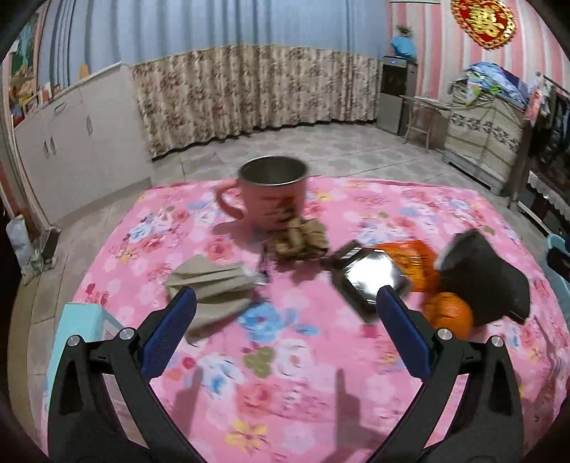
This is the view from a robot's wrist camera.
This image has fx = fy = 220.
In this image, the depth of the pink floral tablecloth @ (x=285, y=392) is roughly 126 mm.
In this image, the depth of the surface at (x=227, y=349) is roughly 153 mm.
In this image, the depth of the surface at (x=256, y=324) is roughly 171 mm.
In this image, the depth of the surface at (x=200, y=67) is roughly 1462 mm.
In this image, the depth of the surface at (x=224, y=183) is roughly 236 mm.
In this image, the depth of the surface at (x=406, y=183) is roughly 343 mm.
